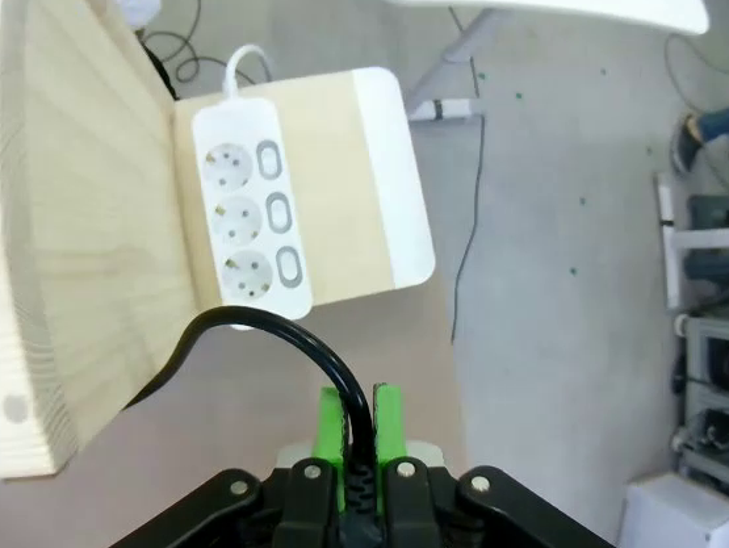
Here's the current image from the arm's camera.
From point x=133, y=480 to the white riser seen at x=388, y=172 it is 39.8 centimeters.
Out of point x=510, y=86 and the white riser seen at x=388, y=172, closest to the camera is the white riser seen at x=388, y=172.
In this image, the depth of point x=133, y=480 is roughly 42.2 centimeters.
